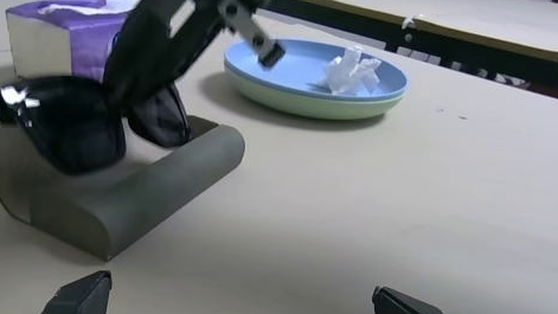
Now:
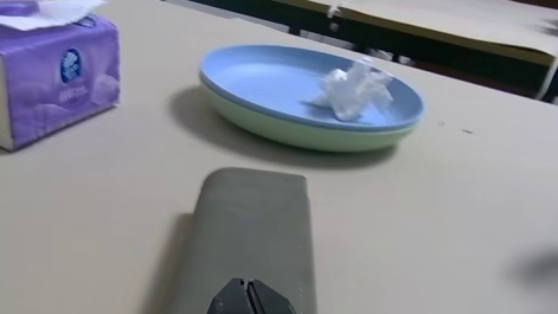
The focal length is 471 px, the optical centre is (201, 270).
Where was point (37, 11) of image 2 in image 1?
[104, 5]
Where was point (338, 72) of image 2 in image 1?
[337, 59]
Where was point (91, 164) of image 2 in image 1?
hidden
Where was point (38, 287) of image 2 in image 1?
hidden
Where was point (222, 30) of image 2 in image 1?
[279, 32]
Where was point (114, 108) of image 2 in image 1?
hidden
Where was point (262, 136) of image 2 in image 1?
[262, 104]
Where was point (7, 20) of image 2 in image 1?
[79, 8]
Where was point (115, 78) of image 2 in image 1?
hidden
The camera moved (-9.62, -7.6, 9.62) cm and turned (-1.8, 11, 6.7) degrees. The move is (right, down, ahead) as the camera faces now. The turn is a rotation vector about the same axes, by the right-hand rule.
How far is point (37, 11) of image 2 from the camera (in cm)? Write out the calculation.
Match in image 1: (104, 5)
Lens distortion: small
Without the rotation = (104, 5) rotated by (1.8, -11, -6.7) degrees = (-33, -14)
Disparity in x = -33 − 37 = -70 px
Pixels from centre = -33 − 201 = -234 px
Depth = (focal length × move right − pixels from centre × move ahead) / disparity = (471 × (-9.62) − (-234) × 9.62) / (-70) = (-4531.02 − (-2251.08)) / (-70) = -2279.94 / (-70) = 32.6 cm
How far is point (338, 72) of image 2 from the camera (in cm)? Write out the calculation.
Match in image 1: (337, 59)
Lens distortion: small
Without the rotation = (337, 59) rotated by (1.8, -11, -6.7) degrees = (219, 39)
Disparity in x = 219 − 338 = -119 px
Pixels from centre = 219 − 201 = 18 px
Depth = (focal length × move right − pixels from centre × move ahead) / disparity = (471 × (-9.62) − 18 × 9.62) / (-119) = (-4531.02 − 173.16) / (-119) = -4704.18 / (-119) = 39.5 cm
